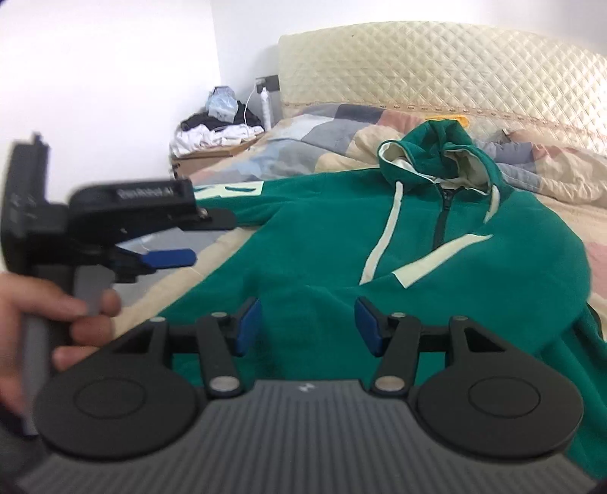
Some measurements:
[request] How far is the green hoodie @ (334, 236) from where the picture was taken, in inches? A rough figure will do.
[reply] about 17 in
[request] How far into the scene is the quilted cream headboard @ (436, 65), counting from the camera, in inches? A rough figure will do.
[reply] about 35 in
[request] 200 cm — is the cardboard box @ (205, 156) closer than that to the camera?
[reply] yes
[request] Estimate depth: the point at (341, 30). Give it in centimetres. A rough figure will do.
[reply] about 101 cm
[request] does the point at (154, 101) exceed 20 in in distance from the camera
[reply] yes
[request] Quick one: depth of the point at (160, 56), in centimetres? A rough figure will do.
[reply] about 109 cm
